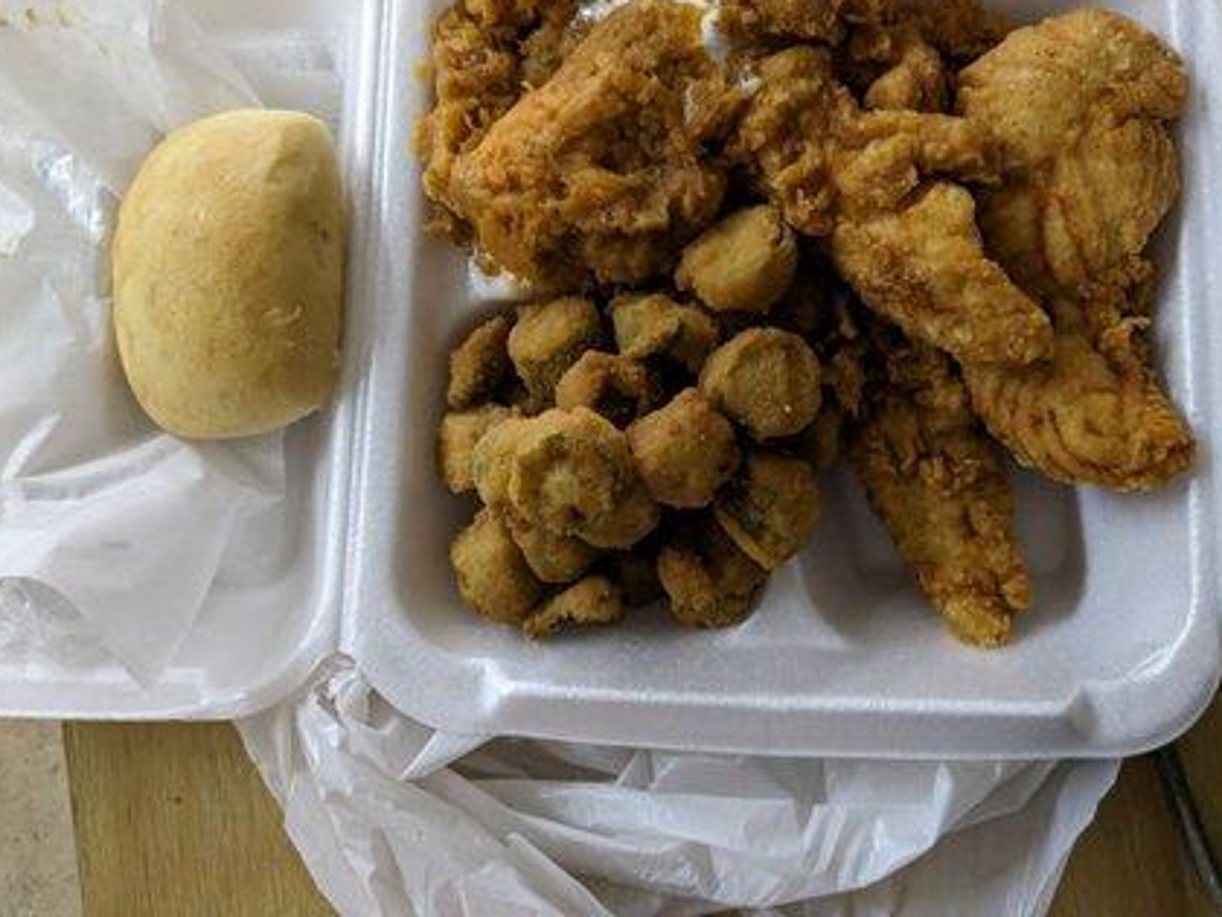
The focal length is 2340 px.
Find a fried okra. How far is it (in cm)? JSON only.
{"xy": [565, 475], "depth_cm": 54.9}
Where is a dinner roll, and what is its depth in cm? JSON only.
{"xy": [231, 275], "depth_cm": 58.3}
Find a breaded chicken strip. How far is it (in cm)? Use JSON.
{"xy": [1083, 243], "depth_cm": 57.2}
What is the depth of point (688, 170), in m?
0.572
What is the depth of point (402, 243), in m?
0.602
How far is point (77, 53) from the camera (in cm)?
63.1
